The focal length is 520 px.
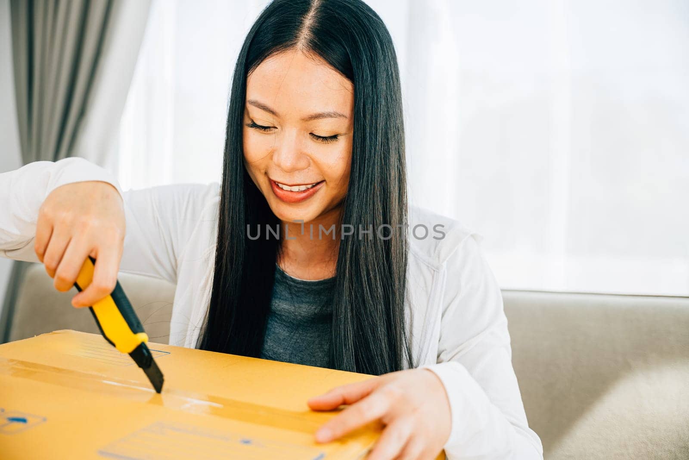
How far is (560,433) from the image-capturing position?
117 cm

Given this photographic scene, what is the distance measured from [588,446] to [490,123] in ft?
3.29

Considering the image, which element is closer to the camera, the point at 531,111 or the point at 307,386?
the point at 307,386

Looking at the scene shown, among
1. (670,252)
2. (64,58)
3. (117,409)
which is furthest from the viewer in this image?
(64,58)

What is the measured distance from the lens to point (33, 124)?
2.13 m

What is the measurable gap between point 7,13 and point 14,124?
462 mm

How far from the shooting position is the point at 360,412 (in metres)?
0.41

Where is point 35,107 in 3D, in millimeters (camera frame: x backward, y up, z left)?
(-2133, 506, 1278)

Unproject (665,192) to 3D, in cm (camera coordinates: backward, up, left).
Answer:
(-155, 11, -97)

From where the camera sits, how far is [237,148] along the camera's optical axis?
0.88 metres

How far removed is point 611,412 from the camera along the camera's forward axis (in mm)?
1137

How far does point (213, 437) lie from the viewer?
15.8 inches

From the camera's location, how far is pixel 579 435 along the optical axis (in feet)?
3.78

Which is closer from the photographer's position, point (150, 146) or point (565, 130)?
point (565, 130)

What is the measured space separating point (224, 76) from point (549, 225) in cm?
135

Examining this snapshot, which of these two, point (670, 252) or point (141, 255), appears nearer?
point (141, 255)

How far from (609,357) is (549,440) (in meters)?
0.23

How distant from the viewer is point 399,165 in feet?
2.94

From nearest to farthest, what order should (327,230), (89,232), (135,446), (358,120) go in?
(135,446) < (89,232) < (358,120) < (327,230)

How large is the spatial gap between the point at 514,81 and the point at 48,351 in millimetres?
1525

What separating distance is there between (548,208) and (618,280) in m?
0.31

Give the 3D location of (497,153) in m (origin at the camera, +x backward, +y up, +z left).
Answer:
(-1.70, 0.25, -0.50)

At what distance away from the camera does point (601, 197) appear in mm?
1608
